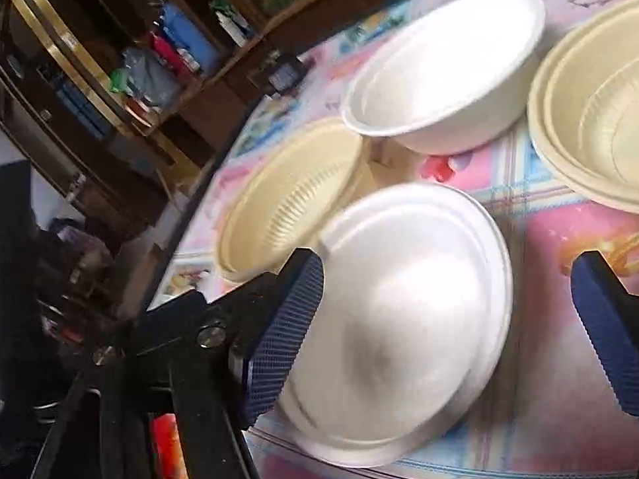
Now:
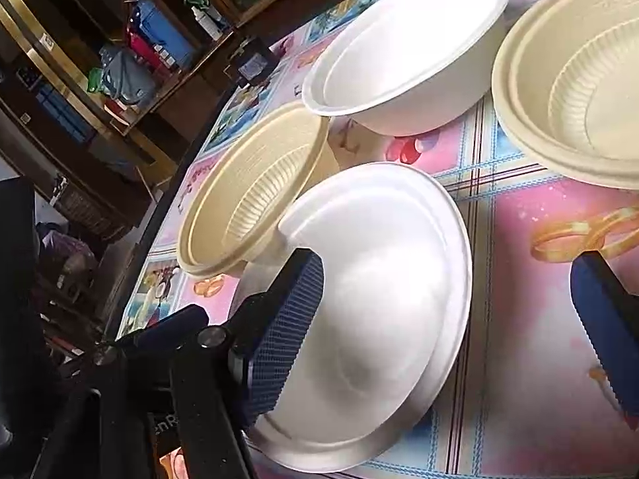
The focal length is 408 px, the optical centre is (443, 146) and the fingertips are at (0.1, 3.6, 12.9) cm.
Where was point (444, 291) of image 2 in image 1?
[482, 304]
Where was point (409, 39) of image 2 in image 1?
[447, 63]
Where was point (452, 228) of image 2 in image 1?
[492, 246]
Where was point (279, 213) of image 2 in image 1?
[320, 226]
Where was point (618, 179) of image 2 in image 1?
out of view
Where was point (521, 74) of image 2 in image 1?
[554, 101]
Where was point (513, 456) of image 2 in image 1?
[539, 455]
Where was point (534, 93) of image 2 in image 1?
[565, 119]
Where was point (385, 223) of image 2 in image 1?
[422, 239]
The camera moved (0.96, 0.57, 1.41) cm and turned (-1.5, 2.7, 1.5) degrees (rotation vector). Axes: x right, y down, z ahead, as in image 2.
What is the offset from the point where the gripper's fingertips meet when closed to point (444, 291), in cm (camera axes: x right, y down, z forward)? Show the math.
In image 1: (482, 304)
Lens distortion: too large to triangulate
Estimated depth ~ 12.5 cm
Right of the camera ~ 0.0 cm
Down from the camera ~ 4.6 cm
Offset = (right, down, depth) - fingertips = (0.0, 4.6, 12.5) - (0.1, 3.6, 12.9) = (-0.1, 1.0, -0.4) cm
If I closed now, would that point be between the fingertips? yes
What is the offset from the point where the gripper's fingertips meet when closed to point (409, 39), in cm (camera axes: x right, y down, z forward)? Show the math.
In image 1: (447, 63)
Lens distortion: too large to triangulate
Estimated depth ~ 30.2 cm
Right of the camera ~ -2.6 cm
Down from the camera ~ -8.1 cm
Offset = (right, down, depth) - fingertips = (-2.6, -8.1, 30.2) - (0.1, 3.6, 12.9) = (-2.7, -11.7, 17.3) cm
If I closed now, would that point be between the fingertips? no
